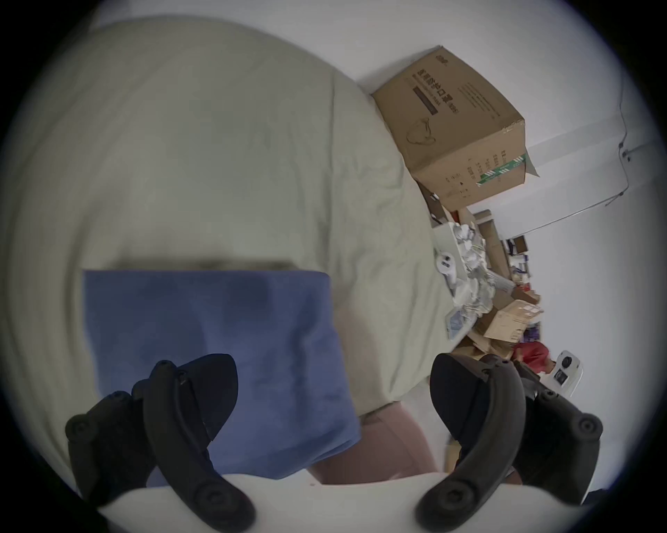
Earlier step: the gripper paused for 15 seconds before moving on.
Quick one: depth of the point at pixel x=215, y=323? No need to be exact.
Answer:
Its depth is about 0.13 metres.
Which is farther out, the point at x=478, y=207 or the point at x=363, y=251?
Answer:
The point at x=478, y=207, by depth.
Tell me the distance between the point at pixel x=215, y=323 and the point at x=223, y=134. No need to be exact.
Answer:
Looks like 0.23 metres.
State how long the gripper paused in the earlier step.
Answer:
15 seconds
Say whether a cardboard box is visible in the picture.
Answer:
Yes, it is.
From where the camera stands, is the point at x=342, y=206 or the point at x=223, y=134 closer?
Answer:
The point at x=223, y=134, by the look of it.
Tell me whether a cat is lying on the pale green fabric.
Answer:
No, there is no cat on the fabric.
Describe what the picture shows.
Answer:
A gripper's two dark fingers are above a folded blue cloth on a pale green fabric-covered surface, with a cardboard box and assorted clutter beside a white wall.
